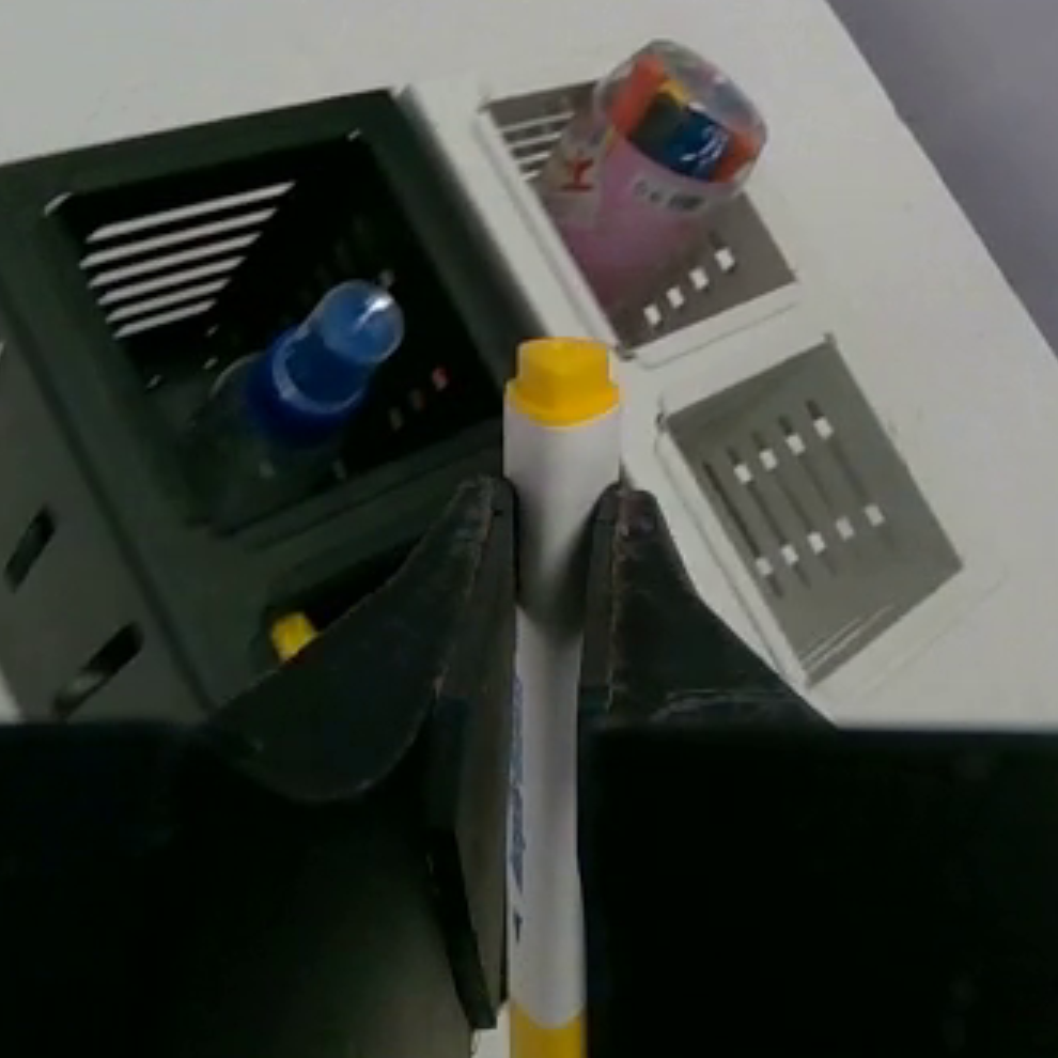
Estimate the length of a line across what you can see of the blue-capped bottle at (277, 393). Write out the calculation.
Physical span: about 2.7 cm
Edges: (232, 370), (343, 428)
Apparent span = sqrt((343 - 232)^2 + (428 - 370)^2) = 125 px
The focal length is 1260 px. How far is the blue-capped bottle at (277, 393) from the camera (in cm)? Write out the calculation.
Distance from the camera = focal length * physical span / apparent span = 1260 * 2.7 / 125 = 27.2 cm
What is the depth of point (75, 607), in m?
0.265
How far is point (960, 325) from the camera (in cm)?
62.0
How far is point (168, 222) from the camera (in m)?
0.286
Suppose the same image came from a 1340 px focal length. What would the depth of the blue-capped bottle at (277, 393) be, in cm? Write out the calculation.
Distance from the camera = focal length * physical span / apparent span = 1340 * 2.7 / 125 = 28.9 cm
